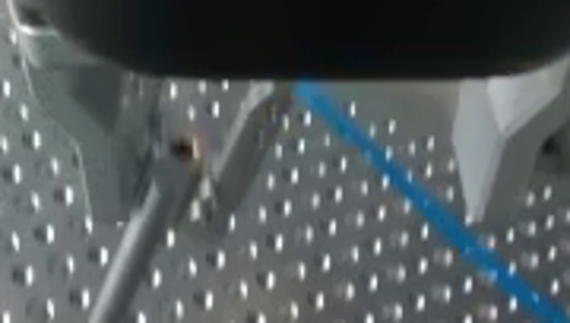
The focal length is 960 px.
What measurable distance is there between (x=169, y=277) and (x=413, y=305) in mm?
102

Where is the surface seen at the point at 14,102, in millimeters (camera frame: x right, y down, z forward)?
(-105, -23, 366)

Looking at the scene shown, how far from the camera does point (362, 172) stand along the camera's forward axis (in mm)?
417

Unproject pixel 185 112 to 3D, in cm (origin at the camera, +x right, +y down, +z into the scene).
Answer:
(-4.2, -2.1, 40.1)

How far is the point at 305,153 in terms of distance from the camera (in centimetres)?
41.2

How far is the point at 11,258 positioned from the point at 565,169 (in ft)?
0.923

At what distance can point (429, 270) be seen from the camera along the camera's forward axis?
392 mm

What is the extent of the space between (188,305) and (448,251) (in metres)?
0.126

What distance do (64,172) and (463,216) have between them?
174mm

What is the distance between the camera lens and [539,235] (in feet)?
1.425

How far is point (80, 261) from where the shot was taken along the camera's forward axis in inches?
12.86

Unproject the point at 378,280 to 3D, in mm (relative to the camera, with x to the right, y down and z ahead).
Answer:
(36, 46, 377)

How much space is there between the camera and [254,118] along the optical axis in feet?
0.623

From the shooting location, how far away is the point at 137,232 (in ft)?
0.699

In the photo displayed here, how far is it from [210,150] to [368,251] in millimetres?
75

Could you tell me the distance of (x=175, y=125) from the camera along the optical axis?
0.392 m

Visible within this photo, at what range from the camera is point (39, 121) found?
364 millimetres

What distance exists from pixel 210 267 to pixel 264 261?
0.075ft
